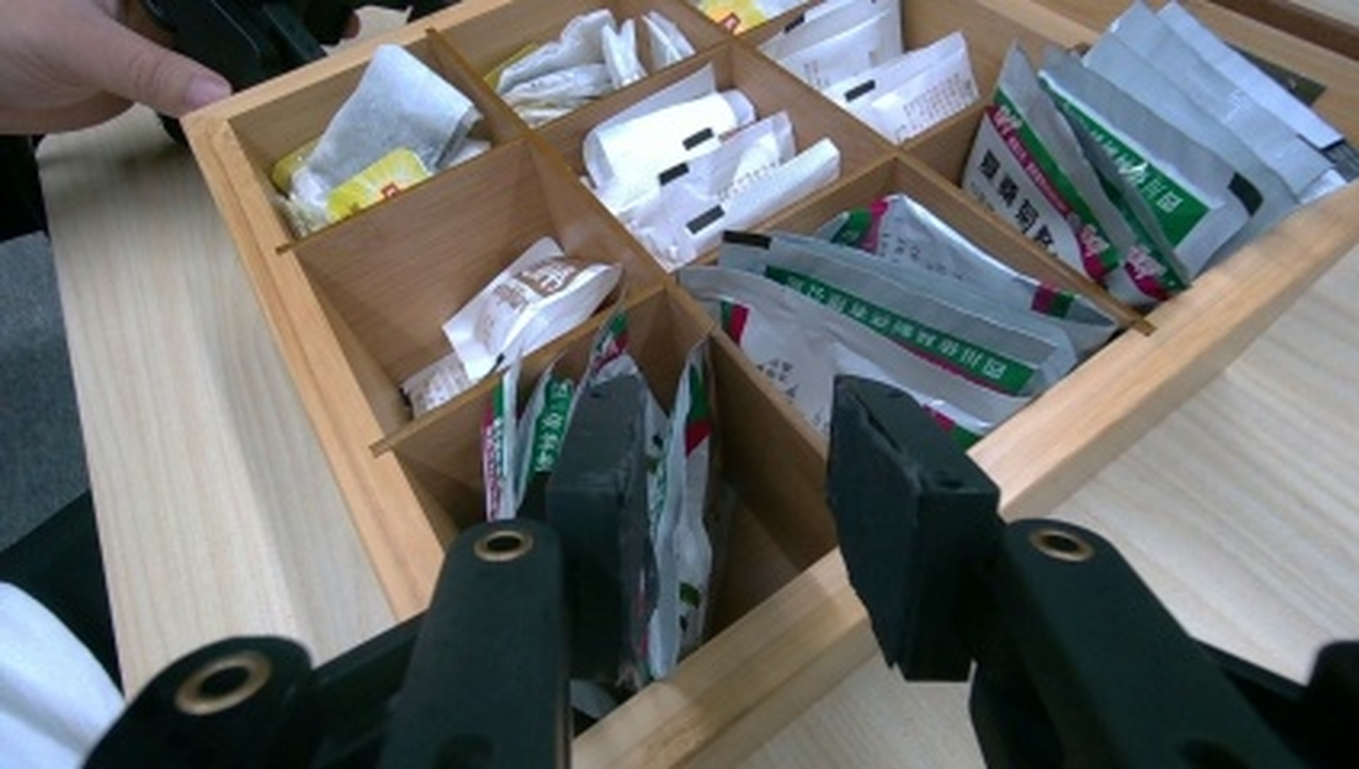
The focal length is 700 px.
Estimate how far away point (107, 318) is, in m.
0.265
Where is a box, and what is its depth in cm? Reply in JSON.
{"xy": [360, 286], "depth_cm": 19.1}
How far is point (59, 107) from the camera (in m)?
0.263
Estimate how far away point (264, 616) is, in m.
0.196
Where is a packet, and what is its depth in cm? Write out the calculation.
Pixel: (982, 341)
Opposite edges: (751, 234), (1062, 377)
Size in the image = √((1062 − 751)² + (377 − 234)²) = 342 px
True size ≈ 6.8 cm
Depth = focal length × true size ÷ size in the image = 700 × 6.8 ÷ 342 = 13.9 cm
